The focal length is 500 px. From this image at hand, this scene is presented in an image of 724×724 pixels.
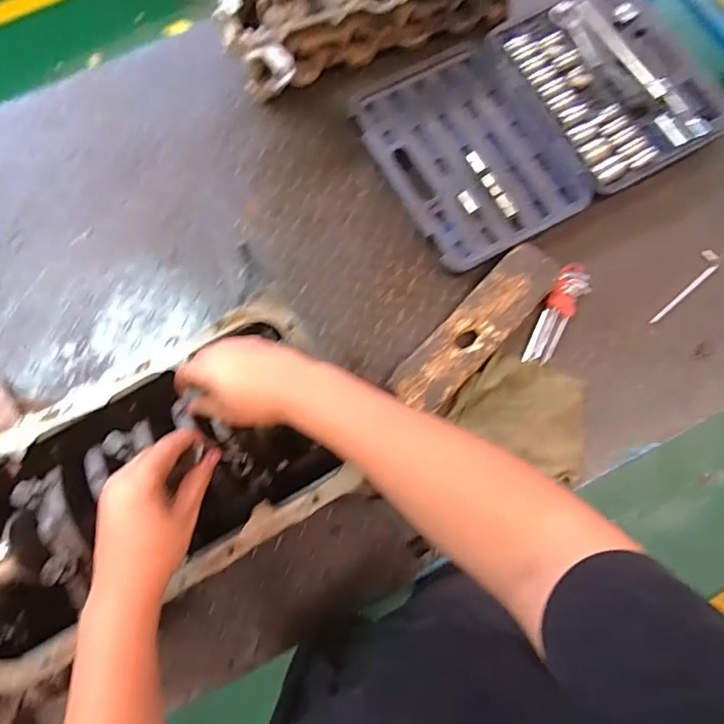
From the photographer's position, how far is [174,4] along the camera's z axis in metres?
2.00

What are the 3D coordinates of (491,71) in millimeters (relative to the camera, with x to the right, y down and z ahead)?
(235, -526, 901)

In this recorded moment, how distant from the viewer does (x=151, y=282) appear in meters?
0.86

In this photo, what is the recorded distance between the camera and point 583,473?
0.74m

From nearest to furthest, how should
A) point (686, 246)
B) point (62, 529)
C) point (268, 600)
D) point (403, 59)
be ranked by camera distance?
point (62, 529)
point (268, 600)
point (686, 246)
point (403, 59)

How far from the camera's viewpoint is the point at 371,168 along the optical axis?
87.9cm

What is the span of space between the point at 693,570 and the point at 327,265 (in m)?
1.37

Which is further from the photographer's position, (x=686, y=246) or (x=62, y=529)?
(x=686, y=246)

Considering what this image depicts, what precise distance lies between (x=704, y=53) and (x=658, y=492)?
142.0 cm

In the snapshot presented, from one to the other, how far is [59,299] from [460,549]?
0.80 m

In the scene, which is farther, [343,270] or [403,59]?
[403,59]

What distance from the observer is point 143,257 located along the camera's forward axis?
2.831 feet

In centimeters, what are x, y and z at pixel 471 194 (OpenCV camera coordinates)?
(18.2, -27.8, 82.5)

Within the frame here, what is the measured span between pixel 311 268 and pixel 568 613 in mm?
683

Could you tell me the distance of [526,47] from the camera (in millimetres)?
894

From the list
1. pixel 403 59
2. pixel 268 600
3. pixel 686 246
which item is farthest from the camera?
pixel 403 59

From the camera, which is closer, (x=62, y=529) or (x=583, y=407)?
(x=62, y=529)

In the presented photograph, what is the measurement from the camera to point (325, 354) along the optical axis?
81.0cm

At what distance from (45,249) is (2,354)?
0.630 ft

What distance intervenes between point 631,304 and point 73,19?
2.40 meters

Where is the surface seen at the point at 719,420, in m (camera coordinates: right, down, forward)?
(1.052, 0.172, 1.439)

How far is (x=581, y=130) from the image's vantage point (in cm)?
85.2

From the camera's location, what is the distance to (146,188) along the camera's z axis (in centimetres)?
88.0
